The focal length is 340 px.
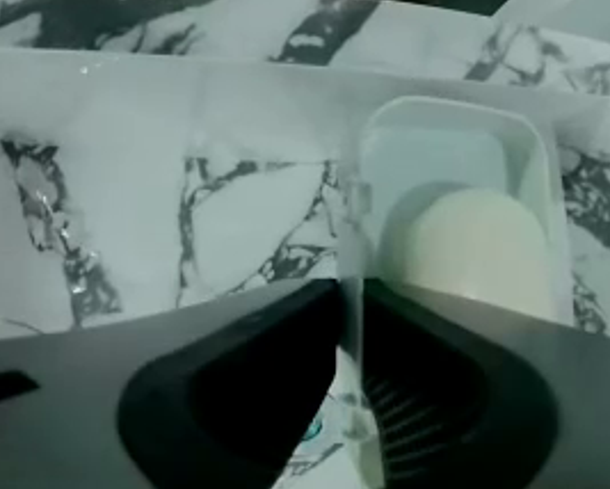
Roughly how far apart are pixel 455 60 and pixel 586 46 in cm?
7.1

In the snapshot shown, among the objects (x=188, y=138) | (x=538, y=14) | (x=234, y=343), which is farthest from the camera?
(x=538, y=14)

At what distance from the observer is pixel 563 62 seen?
0.325 feet

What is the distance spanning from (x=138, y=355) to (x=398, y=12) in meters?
0.118

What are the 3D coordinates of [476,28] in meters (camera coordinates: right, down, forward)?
(0.061, -0.073, 0.095)

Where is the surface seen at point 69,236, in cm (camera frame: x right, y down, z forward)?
(-17.4, 0.5, 24.6)

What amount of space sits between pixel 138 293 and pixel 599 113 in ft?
0.978

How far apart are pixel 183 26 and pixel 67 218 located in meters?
0.216

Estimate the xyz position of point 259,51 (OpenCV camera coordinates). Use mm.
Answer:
(-15, -55, 91)

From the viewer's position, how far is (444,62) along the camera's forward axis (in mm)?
95

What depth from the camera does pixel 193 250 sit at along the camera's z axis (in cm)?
25.7

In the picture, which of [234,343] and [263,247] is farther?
[263,247]

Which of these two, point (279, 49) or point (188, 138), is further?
point (188, 138)

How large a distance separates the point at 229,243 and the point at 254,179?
0.050 meters

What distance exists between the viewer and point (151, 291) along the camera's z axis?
256mm

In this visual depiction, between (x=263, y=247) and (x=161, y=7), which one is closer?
(x=161, y=7)

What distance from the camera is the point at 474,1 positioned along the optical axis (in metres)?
0.617

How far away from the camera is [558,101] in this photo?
0.104 meters

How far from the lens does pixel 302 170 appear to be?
26.2 centimetres

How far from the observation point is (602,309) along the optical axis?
128 mm

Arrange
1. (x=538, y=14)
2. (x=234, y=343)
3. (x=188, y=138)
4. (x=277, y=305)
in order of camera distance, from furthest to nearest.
(x=538, y=14), (x=188, y=138), (x=277, y=305), (x=234, y=343)

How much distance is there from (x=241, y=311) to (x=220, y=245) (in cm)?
17.0

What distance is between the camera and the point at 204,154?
253 millimetres
